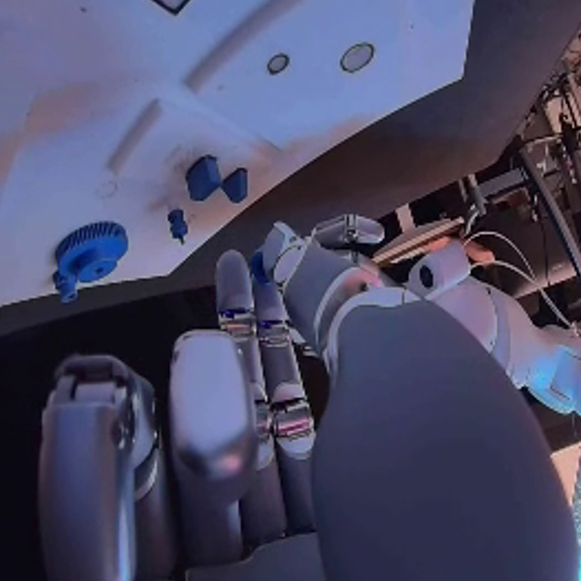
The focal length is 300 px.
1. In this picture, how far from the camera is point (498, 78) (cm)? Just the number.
23.4
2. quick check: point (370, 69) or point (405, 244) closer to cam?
point (370, 69)
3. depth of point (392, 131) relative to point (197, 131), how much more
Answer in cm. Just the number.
12.1
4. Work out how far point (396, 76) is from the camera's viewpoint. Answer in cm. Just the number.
19.8
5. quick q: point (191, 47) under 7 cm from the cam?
No
